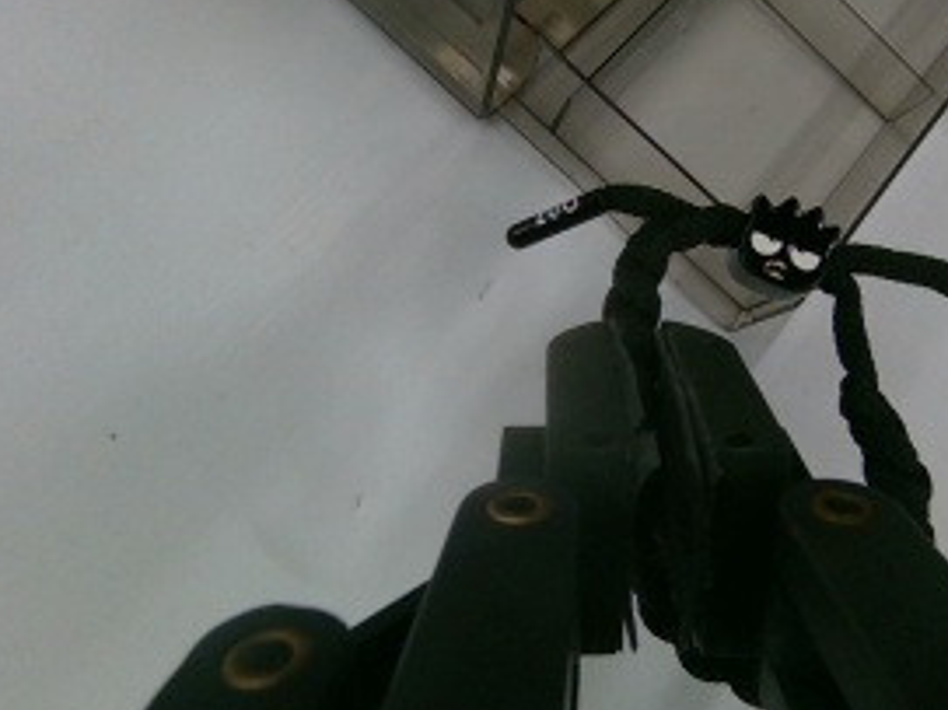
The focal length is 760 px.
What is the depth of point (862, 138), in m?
0.205
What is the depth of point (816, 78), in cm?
20.5
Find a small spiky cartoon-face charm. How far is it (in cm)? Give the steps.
Position in the image: (788, 243)
Opposite edges: (746, 235), (822, 262)
Span in the image = √((822 − 746)² + (262 − 235)²) = 81 px
Actual span ≈ 1.1 cm
Distance from the camera = focal length × actual span / span in the image = 760 × 1.1 / 81 = 10.3 cm
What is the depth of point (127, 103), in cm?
16.5
